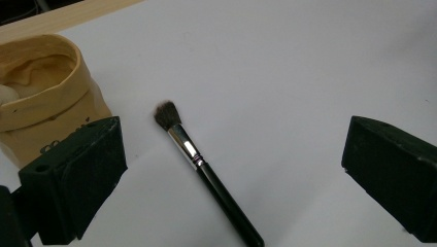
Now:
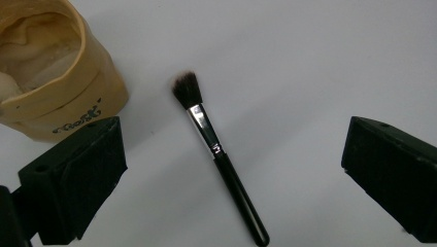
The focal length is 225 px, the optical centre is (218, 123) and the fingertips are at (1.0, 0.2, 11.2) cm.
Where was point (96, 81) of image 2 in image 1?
[86, 98]
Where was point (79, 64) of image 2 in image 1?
[73, 77]
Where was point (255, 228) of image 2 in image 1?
[246, 232]
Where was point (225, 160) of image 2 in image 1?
[207, 169]
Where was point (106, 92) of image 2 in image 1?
[94, 113]
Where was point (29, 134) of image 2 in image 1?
[15, 150]
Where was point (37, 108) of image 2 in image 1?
[31, 115]
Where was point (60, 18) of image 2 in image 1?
[61, 60]
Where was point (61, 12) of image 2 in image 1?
[62, 53]
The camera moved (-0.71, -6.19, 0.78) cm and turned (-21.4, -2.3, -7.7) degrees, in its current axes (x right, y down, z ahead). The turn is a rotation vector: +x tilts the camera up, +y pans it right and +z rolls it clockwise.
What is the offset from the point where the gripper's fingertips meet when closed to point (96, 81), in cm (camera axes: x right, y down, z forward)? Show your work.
Same point in image 1: (86, 98)
Lens distortion: small
With the camera's turn undone = (86, 98) rotated by (21.4, 2.3, 7.7) degrees = (92, -13)
Disparity in y = -13 - 81 = -94 px
Pixels from centre = -13 - 123 = -136 px
Depth = (focal length * move down - pixels from centre * move ahead) / disparity = (225 * (-6.19) - (-136) * 0.78) / (-94) = (-1392.75 - (-106.08)) / (-94) = -1286.67 / (-94) = 13.7 cm
Right of the camera = (x - centre x) * depth / focal length = (96 - 218) * 13.7 / 225 = -7.4 cm
Down from the camera = (y - centre y) * depth / focal length = (81 - 123) * 13.7 / 225 = -2.6 cm
From the fingertips = (right, down, depth) - fingertips = (-7.4, -2.6, 13.7) - (1.0, 0.2, 11.2) = (-8.4, -2.8, 2.5) cm
Between the fingers? no
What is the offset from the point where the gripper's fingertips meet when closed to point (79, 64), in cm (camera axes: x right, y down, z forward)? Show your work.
Same point in image 1: (73, 77)
Lens distortion: small
With the camera's turn undone = (73, 77) rotated by (21.4, 2.3, 7.7) degrees = (75, -43)
Disparity in y = -43 - 64 = -107 px
Pixels from centre = -43 - 123 = -166 px
Depth = (focal length * move down - pixels from centre * move ahead) / disparity = (225 * (-6.19) - (-166) * 0.78) / (-107) = (-1392.75 - (-129.48)) / (-107) = -1263.27 / (-107) = 11.8 cm
Right of the camera ≈ -7.4 cm
Down from the camera ≈ -3.2 cm
From the fingertips = (right, down, depth) - fingertips = (-7.4, -3.2, 11.8) - (1.0, 0.2, 11.2) = (-8.4, -3.4, 0.6) cm
Between the fingers? no
